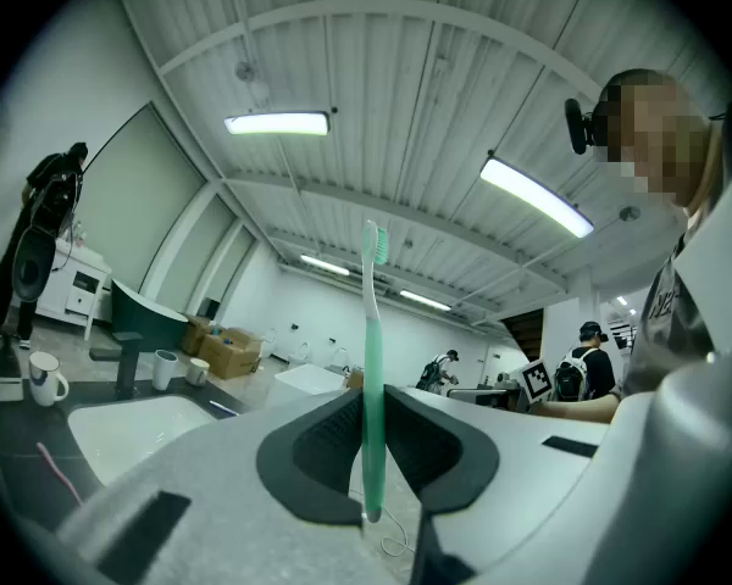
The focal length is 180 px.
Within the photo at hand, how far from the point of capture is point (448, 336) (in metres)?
4.944

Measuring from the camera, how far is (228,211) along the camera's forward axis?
293.2 centimetres

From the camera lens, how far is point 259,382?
2589 millimetres

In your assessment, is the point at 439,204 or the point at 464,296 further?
the point at 464,296

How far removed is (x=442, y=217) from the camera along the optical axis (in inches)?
82.98

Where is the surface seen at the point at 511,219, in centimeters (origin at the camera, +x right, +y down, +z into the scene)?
(162.2, -82.1, 167.1)

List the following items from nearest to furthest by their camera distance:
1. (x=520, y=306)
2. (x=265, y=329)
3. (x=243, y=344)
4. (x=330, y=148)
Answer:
(x=330, y=148)
(x=243, y=344)
(x=520, y=306)
(x=265, y=329)

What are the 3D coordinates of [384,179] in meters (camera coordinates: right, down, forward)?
(0.210, -1.274, 1.893)

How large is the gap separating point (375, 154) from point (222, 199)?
282.2 centimetres

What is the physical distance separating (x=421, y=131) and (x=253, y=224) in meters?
3.713

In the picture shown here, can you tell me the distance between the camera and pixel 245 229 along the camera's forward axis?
3586 millimetres

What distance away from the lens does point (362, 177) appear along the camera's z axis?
76.93 inches

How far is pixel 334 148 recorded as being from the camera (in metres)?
1.663

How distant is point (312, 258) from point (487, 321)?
4.468m

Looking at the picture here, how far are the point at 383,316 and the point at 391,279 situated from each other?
1.136m

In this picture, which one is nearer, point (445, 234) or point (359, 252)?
point (445, 234)

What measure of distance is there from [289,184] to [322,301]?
3.343 meters

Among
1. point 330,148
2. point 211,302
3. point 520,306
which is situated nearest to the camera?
point 330,148

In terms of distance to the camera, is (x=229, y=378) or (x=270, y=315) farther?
(x=270, y=315)

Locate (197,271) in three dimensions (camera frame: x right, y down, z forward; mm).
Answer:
(-3035, -399, 2640)

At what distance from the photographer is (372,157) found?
5.466 ft

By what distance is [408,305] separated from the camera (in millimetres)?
4871

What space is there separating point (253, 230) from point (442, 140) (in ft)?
12.907
